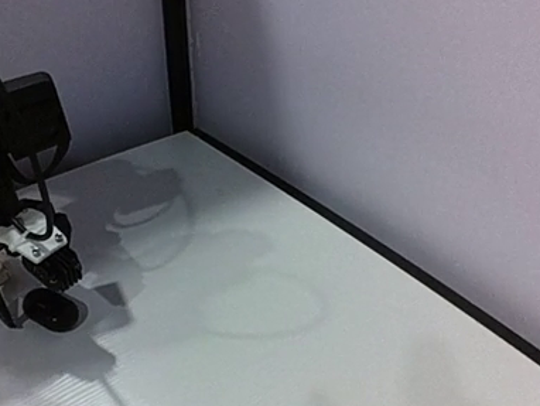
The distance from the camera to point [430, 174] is 503 mm.
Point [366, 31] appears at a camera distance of 499 mm.
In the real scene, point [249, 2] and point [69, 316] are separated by 465 mm, point to point.
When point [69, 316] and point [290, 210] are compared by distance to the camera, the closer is point [69, 316].
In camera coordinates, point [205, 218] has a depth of 615 mm.
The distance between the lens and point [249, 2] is 630 mm.
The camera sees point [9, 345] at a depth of 419 mm.
